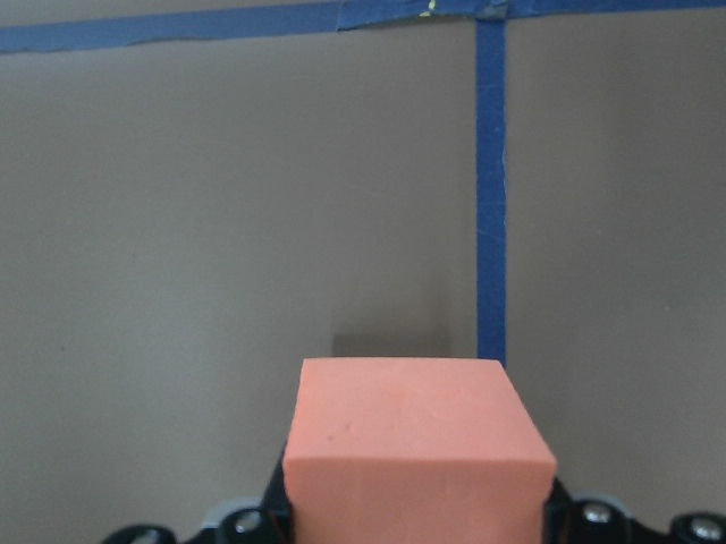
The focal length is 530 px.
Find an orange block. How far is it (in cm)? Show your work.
Pixel: (410, 450)
Opposite edges: (286, 451), (549, 451)
Size in the image = 549 - 286 = 263 px
True size ≈ 6.4 cm
Distance from the camera = focal length * true size / size in the image = 530 * 6.4 / 263 = 12.9 cm
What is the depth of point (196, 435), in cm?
19.6
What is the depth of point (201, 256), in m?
0.188
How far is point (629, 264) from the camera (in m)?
0.177
